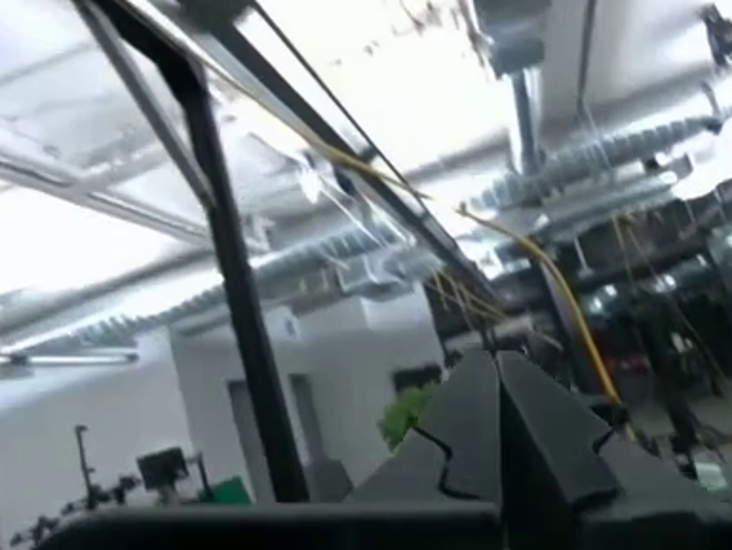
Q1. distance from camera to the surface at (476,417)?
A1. 7.8 centimeters.

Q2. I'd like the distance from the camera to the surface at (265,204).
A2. 457.3 centimeters.

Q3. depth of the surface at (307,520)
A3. 3.6 centimeters.

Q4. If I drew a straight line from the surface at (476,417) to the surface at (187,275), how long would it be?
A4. 502.7 centimeters.

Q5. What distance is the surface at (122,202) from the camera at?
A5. 381.2 centimeters.

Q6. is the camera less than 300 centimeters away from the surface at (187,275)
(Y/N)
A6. N.

